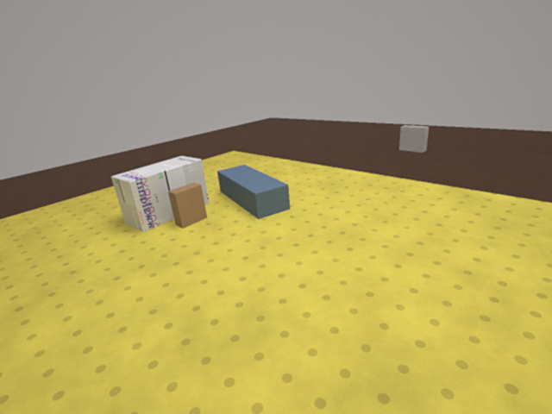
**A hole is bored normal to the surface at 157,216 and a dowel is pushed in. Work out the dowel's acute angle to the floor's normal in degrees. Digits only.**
90

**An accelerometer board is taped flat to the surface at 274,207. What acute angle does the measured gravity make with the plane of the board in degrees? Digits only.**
0

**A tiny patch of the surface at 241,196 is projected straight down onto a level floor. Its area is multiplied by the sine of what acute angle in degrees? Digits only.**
0

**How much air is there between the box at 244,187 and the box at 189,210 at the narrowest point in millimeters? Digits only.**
64

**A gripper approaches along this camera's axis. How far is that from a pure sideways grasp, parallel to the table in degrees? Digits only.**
23

